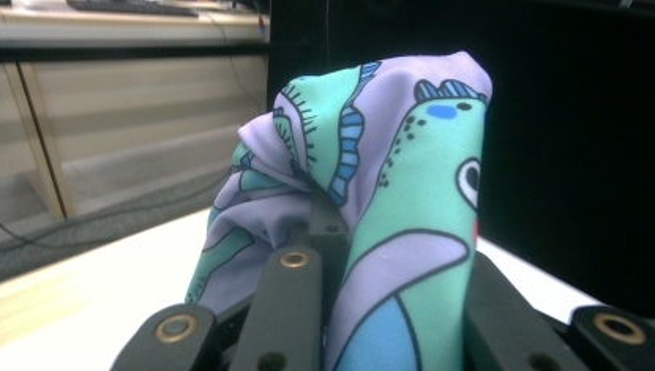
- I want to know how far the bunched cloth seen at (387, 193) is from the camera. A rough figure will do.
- ~8cm
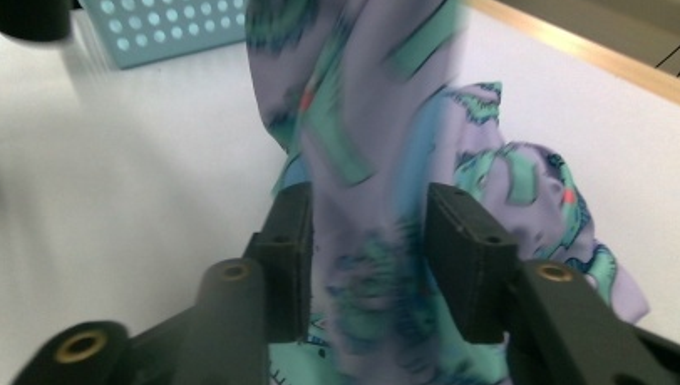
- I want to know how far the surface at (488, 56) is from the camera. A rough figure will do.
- ~36cm
